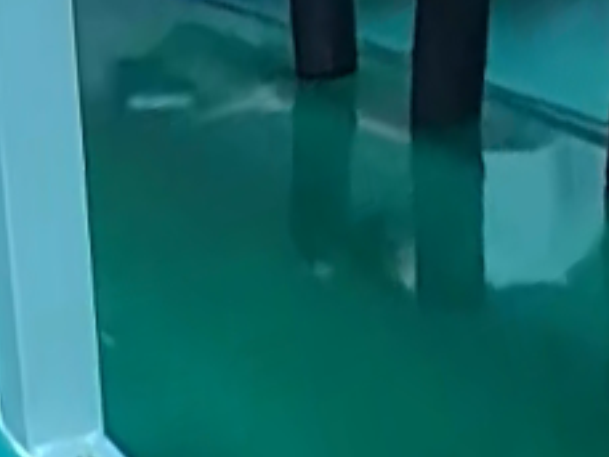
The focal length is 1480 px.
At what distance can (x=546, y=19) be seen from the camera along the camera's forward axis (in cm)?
164.7

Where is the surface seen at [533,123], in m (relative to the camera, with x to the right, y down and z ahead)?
(0.229, -0.106, 1.533)

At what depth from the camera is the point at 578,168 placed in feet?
5.267

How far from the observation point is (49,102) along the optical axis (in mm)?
644

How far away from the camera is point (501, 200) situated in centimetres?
157.1

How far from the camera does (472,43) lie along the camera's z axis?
44.21 inches

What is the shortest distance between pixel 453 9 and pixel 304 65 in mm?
210

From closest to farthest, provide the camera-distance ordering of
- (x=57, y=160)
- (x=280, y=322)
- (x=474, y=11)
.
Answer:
(x=57, y=160), (x=474, y=11), (x=280, y=322)

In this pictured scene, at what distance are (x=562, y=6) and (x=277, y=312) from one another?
460mm

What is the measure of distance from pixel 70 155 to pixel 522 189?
39.00 inches

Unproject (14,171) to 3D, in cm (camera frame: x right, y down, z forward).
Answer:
(-13.6, -2.7, 68.9)

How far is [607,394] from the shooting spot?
0.988 m

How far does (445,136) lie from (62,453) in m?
0.583

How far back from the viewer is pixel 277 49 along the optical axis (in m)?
1.615

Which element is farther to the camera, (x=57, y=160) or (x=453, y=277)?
(x=453, y=277)

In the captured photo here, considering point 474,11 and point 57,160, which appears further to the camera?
point 474,11

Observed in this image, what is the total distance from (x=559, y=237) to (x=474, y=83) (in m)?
0.567

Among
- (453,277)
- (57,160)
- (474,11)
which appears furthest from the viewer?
(453,277)

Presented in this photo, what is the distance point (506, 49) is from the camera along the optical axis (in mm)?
1656

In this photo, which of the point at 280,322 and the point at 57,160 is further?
the point at 280,322

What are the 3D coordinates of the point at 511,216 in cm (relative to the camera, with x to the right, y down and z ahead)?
(21.6, -1.2, 159.5)

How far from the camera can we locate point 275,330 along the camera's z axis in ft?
4.935

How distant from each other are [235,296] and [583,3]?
51.9 cm
